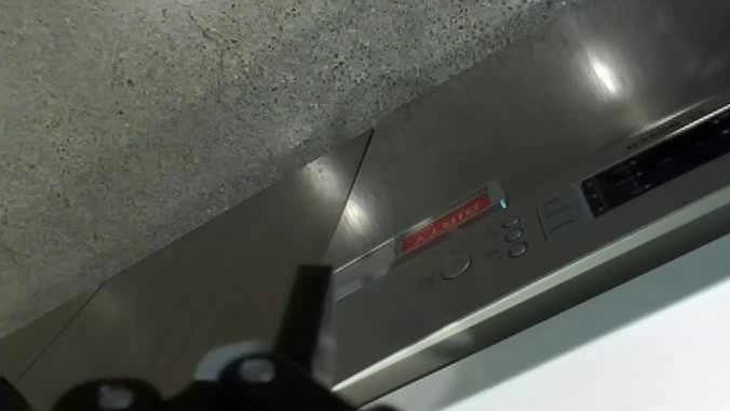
**Question:** camera to the round button at <457, 267> distance pls
Reply in plain English.
**Answer:** Somewhere near 19.4 inches.

**Question:** Which lies at a shorter distance from the camera: the spot at <369, 176> or the spot at <372, 51>? Reply in plain English.
**Answer:** The spot at <369, 176> is the nearer one.

**Question:** Estimate, in the real 3D scene, the distance from the round button at <457, 267> to the spot at <88, 58>. Reply in plain English.
**Answer:** Somewhere around 37.8 inches.

**Question:** Work out which of the spot at <526, 39> and the spot at <88, 58> is closer to the camera. Reply in plain English.
**Answer:** The spot at <526, 39> is closest.

**Question:** Depth estimate for the spot at <137, 70>, please. Reply in plain English.
**Answer:** Around 49.8 inches.

**Question:** Report the depth value at the spot at <634, 249>. Reply in plain English.
**Answer:** Somewhere near 16.8 inches.

